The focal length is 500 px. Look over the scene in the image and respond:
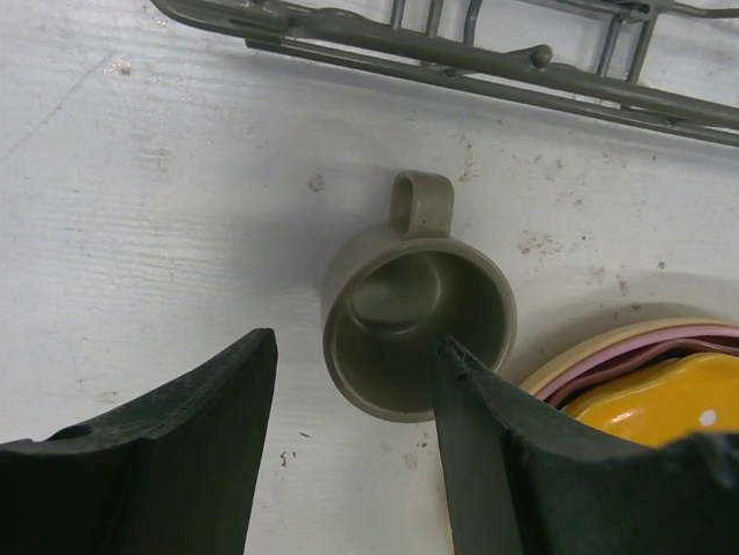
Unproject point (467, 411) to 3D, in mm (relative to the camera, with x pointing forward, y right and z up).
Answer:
(91, 18, -24)

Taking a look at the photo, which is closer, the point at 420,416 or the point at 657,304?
the point at 420,416

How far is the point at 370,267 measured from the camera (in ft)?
0.513

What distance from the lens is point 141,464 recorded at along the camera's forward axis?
6.2cm

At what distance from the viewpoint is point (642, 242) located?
0.753 feet

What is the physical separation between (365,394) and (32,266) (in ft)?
0.446

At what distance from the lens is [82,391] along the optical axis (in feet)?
0.685

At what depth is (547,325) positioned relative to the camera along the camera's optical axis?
0.774 feet

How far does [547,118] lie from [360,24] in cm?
8.4

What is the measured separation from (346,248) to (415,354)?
2.01 inches

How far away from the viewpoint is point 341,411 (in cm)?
23.3

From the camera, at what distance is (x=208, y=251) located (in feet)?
0.650

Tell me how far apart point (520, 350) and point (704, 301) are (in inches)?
3.87

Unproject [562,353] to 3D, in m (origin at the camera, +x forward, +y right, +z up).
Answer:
(0.223, 0.087, -0.034)

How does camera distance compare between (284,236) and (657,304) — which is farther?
(657,304)

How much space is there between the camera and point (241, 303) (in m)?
0.208

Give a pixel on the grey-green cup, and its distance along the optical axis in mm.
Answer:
[418,334], 209 mm
